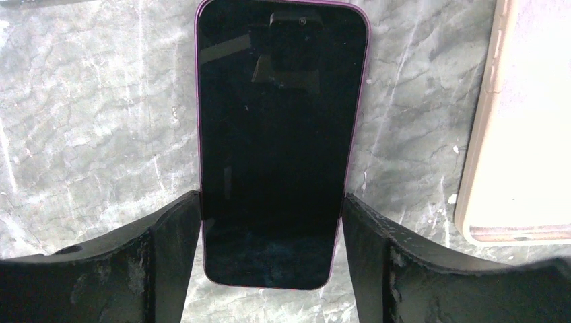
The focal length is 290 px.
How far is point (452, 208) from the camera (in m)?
0.159
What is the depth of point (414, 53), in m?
0.130
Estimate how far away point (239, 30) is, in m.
0.120
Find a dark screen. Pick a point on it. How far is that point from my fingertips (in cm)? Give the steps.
Where the fingertips would meet: pixel (272, 197), depth: about 14.9 cm
Dark screen: pixel (283, 134), depth: about 13.7 cm
Ahead = object depth - fingertip depth = 13.7 - 14.9 = -1.2 cm
Right of the fingertips: about 0.5 cm
Down from the fingertips: about -3.1 cm
Total distance = sqrt(ahead^2 + right^2 + down^2) = sqrt((-1.2)^2 + 0.5^2 + (-3.1)^2) = 3.4 cm
